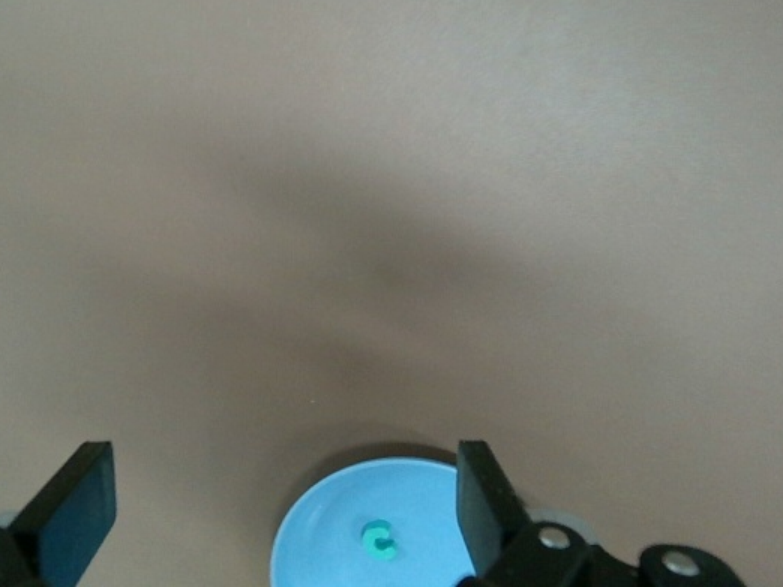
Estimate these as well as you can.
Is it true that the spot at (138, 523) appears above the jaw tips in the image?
No.
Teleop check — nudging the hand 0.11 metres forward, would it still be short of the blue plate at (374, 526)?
Yes.
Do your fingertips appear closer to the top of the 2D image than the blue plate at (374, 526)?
Yes.
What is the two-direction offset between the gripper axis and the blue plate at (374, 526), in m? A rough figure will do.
Right: 0.04 metres, then down: 0.16 metres.
